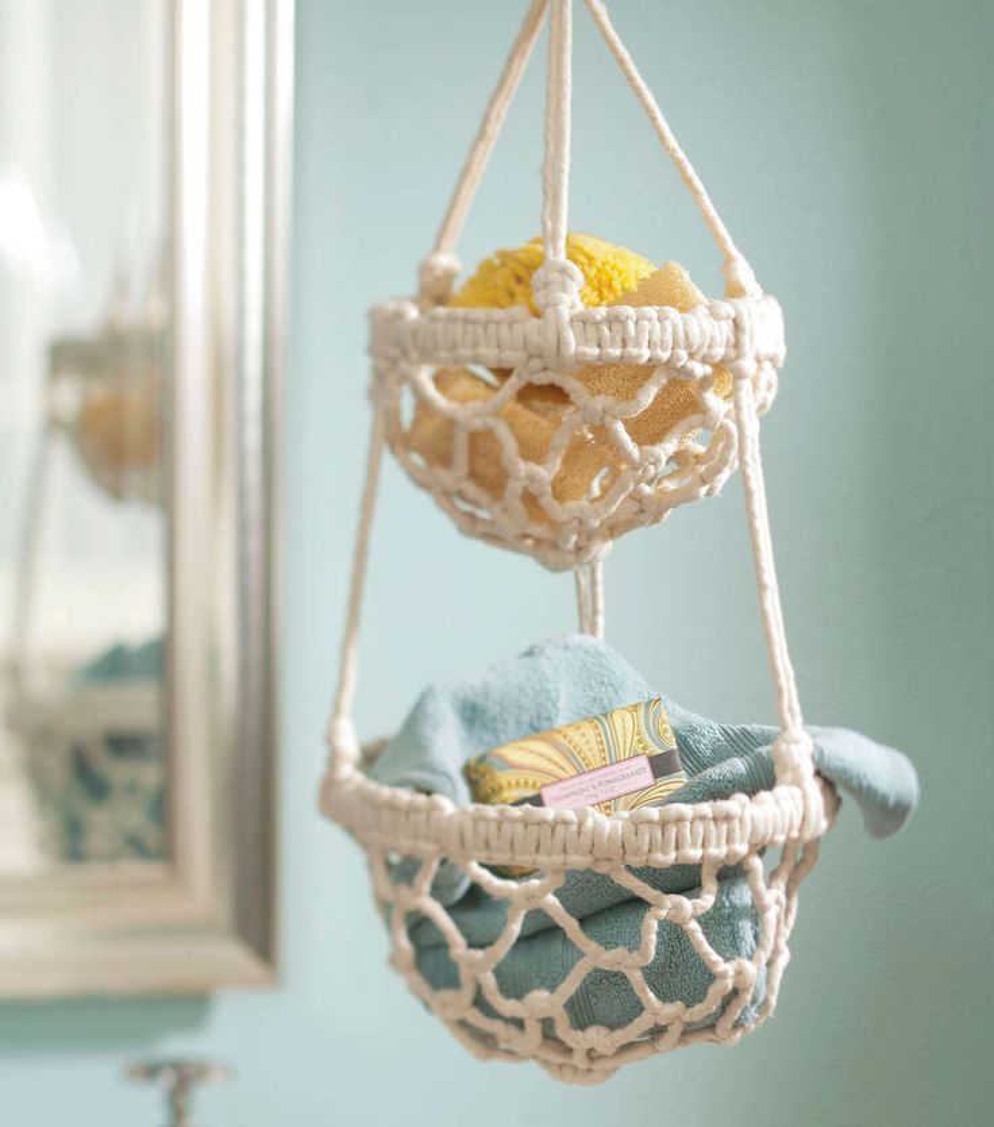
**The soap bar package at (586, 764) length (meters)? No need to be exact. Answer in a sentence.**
At its longest, the soap bar package at (586, 764) measures roughly 0.1 m.

